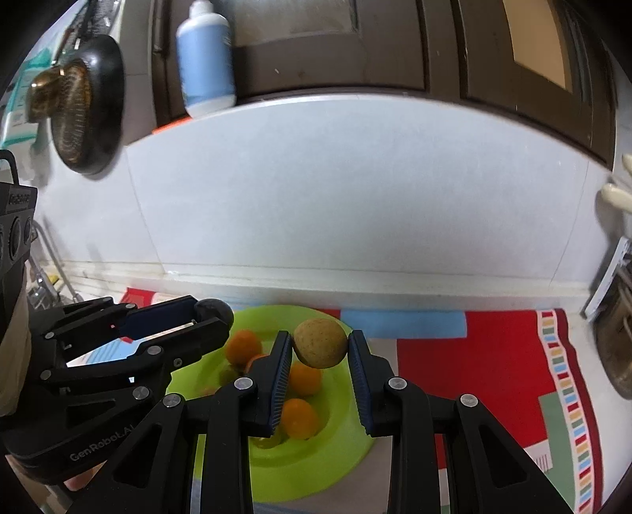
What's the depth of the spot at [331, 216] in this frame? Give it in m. 0.240
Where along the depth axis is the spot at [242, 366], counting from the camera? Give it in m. 0.218
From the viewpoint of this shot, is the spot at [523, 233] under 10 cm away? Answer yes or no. No
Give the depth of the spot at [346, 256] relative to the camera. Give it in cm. 26.6
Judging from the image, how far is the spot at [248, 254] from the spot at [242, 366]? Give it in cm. 13.2
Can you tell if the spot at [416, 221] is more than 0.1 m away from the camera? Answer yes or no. Yes
